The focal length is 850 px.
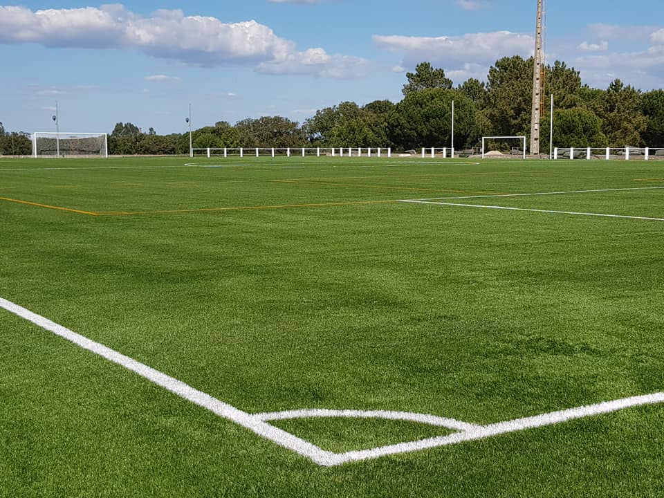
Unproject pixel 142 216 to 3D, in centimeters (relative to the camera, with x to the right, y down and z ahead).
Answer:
(-290, -50, 1302)

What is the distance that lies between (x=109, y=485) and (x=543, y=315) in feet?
11.5

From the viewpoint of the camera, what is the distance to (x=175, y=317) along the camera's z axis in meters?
5.65

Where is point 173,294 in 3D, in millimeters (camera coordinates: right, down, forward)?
(-1203, 343, 6465)

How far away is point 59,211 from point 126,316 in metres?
8.78

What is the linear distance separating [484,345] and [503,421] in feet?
4.34

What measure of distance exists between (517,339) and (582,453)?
180 centimetres

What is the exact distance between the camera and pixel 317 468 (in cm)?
313

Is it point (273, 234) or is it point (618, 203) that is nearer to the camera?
point (273, 234)

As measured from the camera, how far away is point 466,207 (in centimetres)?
1443

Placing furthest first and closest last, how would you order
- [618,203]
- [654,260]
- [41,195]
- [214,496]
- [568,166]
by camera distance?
[568,166] → [41,195] → [618,203] → [654,260] → [214,496]

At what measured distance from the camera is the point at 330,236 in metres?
10.2

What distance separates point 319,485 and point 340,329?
233 cm

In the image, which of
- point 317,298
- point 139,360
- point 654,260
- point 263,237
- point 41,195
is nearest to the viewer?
point 139,360

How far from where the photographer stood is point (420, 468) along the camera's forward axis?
3125 mm

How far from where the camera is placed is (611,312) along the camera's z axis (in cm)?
575

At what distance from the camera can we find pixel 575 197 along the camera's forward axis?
55.3ft

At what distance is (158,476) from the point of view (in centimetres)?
308

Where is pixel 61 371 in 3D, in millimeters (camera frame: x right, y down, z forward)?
(-1384, 626, 4371)

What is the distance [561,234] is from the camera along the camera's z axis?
10328mm

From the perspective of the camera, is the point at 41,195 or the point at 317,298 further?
the point at 41,195

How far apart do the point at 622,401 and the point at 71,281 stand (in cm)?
471

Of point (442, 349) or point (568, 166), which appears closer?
point (442, 349)
